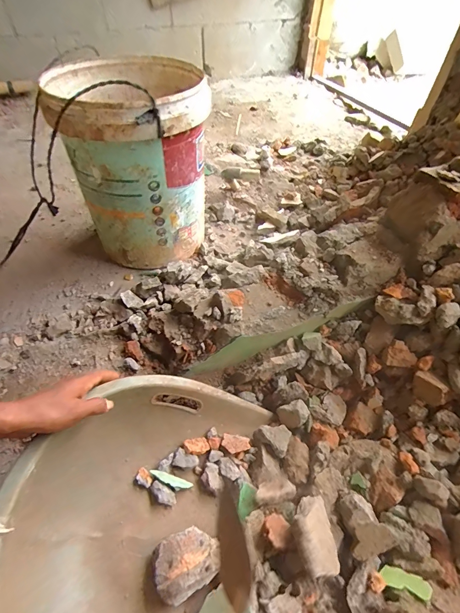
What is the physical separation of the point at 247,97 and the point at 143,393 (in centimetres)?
140.1

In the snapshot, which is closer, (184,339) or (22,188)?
(184,339)

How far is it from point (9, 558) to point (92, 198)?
58.9 cm

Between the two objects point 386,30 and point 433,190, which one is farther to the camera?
point 386,30

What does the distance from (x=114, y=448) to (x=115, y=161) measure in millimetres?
500

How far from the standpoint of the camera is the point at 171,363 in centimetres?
61.7

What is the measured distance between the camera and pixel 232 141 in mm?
1255

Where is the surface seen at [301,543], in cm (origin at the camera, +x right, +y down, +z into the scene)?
(9.1, 30.2, 41.7)

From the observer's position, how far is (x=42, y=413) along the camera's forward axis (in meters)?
0.390

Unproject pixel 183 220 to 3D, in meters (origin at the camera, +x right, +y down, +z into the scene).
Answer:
(-0.103, -0.192, 0.731)

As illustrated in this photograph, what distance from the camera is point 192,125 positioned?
0.593 m

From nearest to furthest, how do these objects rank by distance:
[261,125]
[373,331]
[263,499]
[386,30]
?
[263,499]
[373,331]
[261,125]
[386,30]

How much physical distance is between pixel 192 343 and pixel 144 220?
0.937 feet

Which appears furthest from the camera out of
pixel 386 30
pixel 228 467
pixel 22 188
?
pixel 386 30

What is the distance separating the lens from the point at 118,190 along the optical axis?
633 mm

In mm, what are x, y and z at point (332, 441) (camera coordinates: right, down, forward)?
(179, 237, 573)

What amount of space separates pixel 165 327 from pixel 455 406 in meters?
0.516

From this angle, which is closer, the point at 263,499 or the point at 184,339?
the point at 263,499

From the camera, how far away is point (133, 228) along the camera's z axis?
708mm

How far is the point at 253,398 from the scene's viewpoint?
2.029ft

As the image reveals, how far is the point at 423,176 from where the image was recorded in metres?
0.574

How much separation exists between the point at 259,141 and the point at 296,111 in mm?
263

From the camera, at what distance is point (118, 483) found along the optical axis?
1.748 feet
